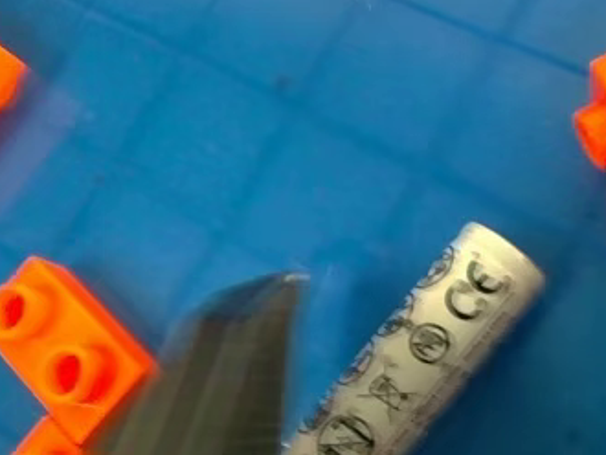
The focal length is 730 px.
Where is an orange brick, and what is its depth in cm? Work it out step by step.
Location: (48, 327)
Endpoints: (25, 382), (100, 307)
Apparent size = sqrt((100 - 25)^2 + (382 - 307)^2) = 106 px
Real size ≈ 1.8 cm
Distance = focal length * real size / apparent size = 730 * 1.8 / 106 = 12.4 cm
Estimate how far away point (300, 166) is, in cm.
13.1
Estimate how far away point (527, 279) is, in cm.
10.4
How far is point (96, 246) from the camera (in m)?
0.14
